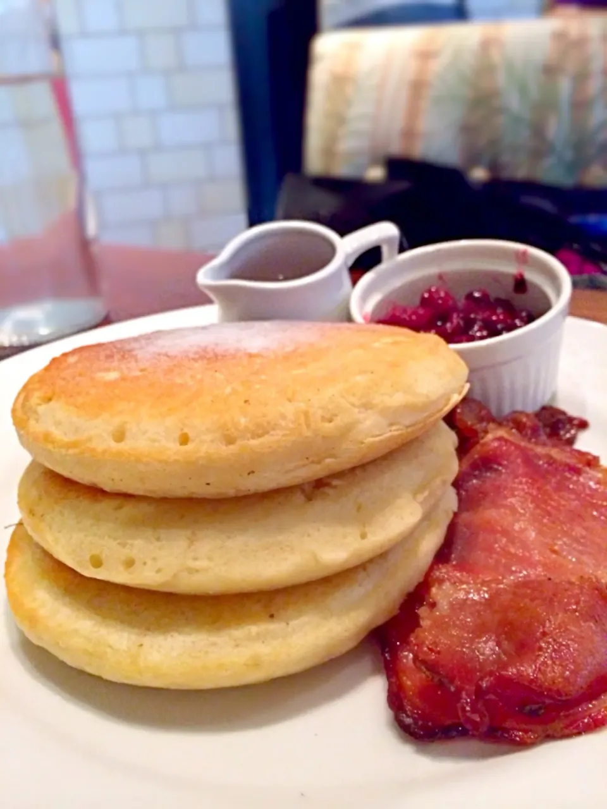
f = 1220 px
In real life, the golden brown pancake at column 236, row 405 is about 0.115 m long.
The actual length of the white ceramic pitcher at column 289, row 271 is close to 0.071 m.
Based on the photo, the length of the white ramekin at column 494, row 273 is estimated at 0.066 m.
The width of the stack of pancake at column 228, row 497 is 0.126 m.
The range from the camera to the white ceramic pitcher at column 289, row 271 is 0.447 m.
